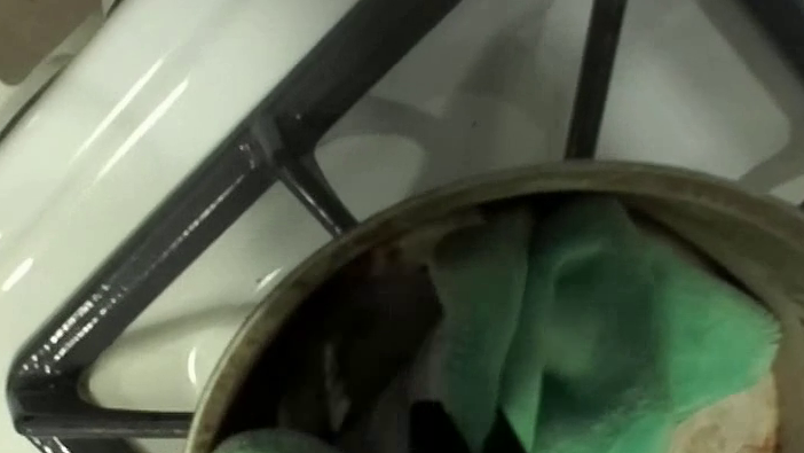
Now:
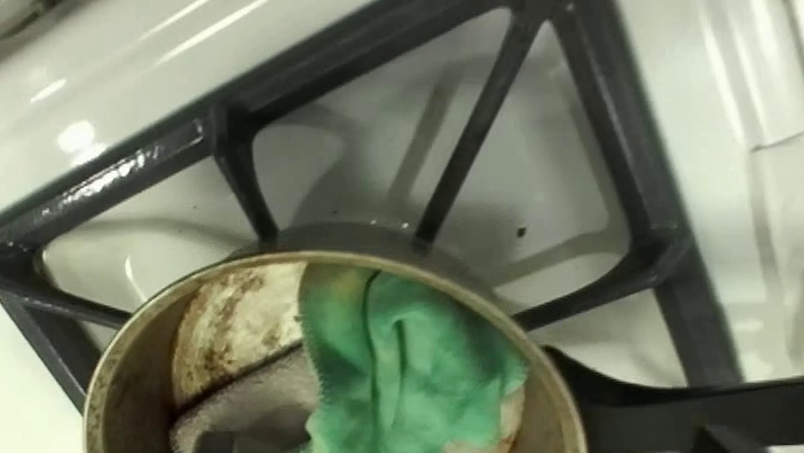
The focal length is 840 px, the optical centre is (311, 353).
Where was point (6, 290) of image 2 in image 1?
[44, 427]
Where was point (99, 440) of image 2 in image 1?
out of view
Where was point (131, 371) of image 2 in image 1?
out of view
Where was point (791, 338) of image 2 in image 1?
out of view
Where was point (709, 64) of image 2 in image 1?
out of view
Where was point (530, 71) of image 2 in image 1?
out of view
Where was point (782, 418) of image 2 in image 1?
out of view
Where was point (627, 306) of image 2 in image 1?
out of view
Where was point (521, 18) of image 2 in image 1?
out of view
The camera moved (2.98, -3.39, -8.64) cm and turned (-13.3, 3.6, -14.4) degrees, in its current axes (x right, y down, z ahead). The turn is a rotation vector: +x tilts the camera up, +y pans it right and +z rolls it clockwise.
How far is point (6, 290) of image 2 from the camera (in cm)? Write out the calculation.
Match in image 1: (44, 427)
Lens distortion: small
Corrected for the turn = (44, 427) rotated by (13.3, -3.6, 14.4) degrees = (-5, 154)
Disparity in y = 154 - 290 = -136 px
Pixels from centre = 154 - 353 = -199 px
Depth = (focal length * move down - pixels from centre * move ahead) / disparity = (840 * (-3.39) - (-199) * (-8.64)) / (-136) = (-2847.6 - 1719.36) / (-136) = -4566.96 / (-136) = 33.6 cm
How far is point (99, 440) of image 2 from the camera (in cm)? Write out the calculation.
Match in image 1: out of view, so can't triangulate
Depth by eye ≈ 28.7 cm
